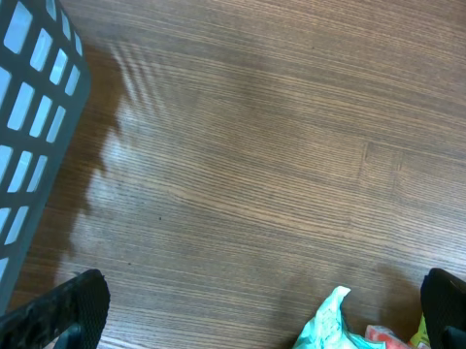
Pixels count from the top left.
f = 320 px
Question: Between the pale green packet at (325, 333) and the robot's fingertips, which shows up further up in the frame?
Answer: the robot's fingertips

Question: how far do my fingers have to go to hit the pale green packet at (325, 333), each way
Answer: right by 1.9 in; down by 6.0 in; forward by 3.9 in

